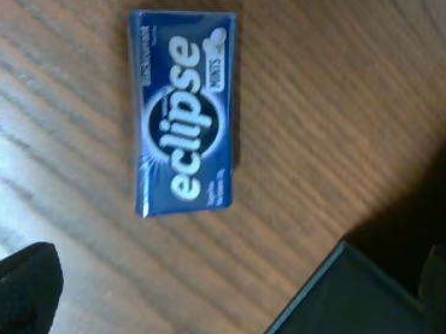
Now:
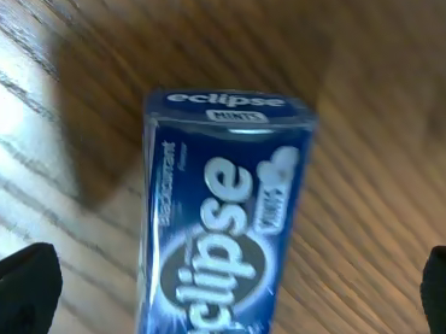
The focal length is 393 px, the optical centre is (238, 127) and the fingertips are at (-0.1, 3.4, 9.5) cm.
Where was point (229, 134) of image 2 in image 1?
[182, 20]
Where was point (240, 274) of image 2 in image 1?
[202, 124]
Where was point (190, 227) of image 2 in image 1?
[164, 87]
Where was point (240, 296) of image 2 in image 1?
[206, 145]
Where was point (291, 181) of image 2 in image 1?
[224, 52]
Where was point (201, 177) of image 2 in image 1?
[167, 50]
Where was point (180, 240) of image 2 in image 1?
[158, 97]
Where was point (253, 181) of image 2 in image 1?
[200, 52]
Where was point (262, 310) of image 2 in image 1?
[222, 158]
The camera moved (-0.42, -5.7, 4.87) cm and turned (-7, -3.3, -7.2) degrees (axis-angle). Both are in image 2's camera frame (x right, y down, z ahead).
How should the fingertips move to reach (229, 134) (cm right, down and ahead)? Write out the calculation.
In image 1: (182, 20)
Lens distortion: small
Corrected for the turn = (182, 20) rotated by (7, 3.3, 7.2) degrees = (220, -38)
Shift in y = -38 - 134 = -172 px
Pixels from centre = -38 - 127 = -165 px
Depth = (focal length × move down - pixels from centre × move ahead) / shift = (393 × (-5.7) - (-165) × 4.87) / (-172) = (-2240.1 - (-803.55)) / (-172) = -1436.55 / (-172) = 8.4 cm
Right of the camera = (x - centre x) × depth / focal length = (229 - 238) × 8.4 / 393 = -0.2 cm
Down from the camera = (y - centre y) × depth / focal length = (134 - 127) × 8.4 / 393 = 0.1 cm
From the fingertips = (right, down, depth) - fingertips = (-0.2, 0.1, 8.4) - (-0.1, 3.4, 9.5) = (-0.1, -3.3, -1.1) cm
If I closed now, would that point be between the fingertips? no
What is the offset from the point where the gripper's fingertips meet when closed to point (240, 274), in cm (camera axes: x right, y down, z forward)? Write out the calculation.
In image 1: (202, 124)
Lens distortion: small
Corrected for the turn = (202, 124) rotated by (7, 3.3, 7.2) degrees = (228, 73)
Shift in y = 73 - 274 = -201 px
Pixels from centre = 73 - 127 = -54 px
Depth = (focal length × move down - pixels from centre × move ahead) / shift = (393 × (-5.7) - (-54) × 4.87) / (-201) = (-2240.1 - (-262.98)) / (-201) = -1977.12 / (-201) = 9.8 cm
Right of the camera = (x - centre x) × depth / focal length = (240 - 238) × 9.8 / 393 = 0.0 cm
Down from the camera = (y - centre y) × depth / focal length = (274 - 127) × 9.8 / 393 = 3.7 cm
From the fingertips = (right, down, depth) - fingertips = (0.0, 3.7, 9.8) - (-0.1, 3.4, 9.5) = (0.1, 0.3, 0.3) cm
If I closed now, would that point be between the fingertips? yes
